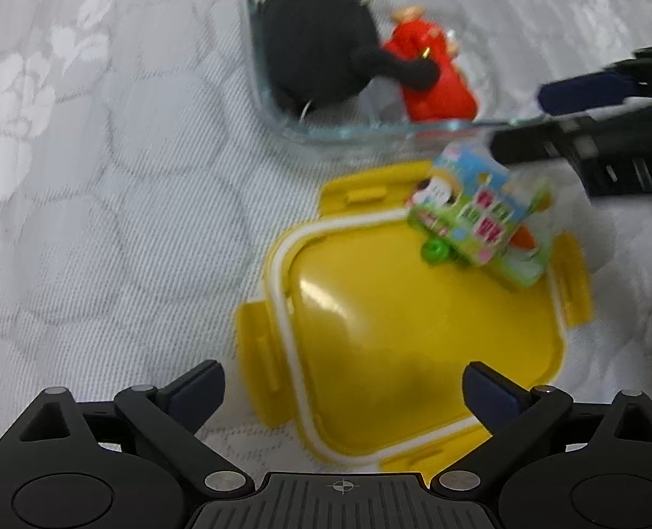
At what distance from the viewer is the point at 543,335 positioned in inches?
9.36

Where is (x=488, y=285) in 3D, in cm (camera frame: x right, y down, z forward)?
(10.1, 1.3, 23.4)

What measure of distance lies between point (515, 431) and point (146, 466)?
0.076 metres

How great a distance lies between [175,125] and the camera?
0.217 meters

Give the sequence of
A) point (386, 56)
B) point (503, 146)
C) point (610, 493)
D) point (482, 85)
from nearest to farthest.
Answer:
point (610, 493)
point (503, 146)
point (386, 56)
point (482, 85)

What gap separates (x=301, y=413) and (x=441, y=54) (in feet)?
0.726

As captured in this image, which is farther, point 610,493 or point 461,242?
point 461,242

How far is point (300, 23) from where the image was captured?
0.187 meters

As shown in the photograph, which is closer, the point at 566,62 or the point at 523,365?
the point at 523,365

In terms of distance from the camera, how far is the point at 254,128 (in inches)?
9.12

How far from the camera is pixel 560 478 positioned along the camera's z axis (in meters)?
0.054

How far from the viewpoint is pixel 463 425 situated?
0.698 feet

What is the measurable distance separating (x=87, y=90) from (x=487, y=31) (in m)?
0.319

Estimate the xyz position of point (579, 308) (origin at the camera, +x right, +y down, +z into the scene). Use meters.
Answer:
(0.177, 0.030, 0.237)

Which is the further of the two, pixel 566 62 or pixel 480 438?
pixel 566 62

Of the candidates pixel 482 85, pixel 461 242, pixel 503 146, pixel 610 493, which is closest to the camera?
pixel 610 493

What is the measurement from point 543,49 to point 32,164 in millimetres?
426

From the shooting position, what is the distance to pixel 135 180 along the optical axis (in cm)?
21.0

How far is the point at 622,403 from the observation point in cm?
7.5

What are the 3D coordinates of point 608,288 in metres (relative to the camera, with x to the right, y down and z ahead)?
(0.227, 0.019, 0.262)

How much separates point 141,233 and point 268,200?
0.245ft

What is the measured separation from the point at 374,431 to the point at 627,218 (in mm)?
288

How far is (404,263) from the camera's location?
226 mm
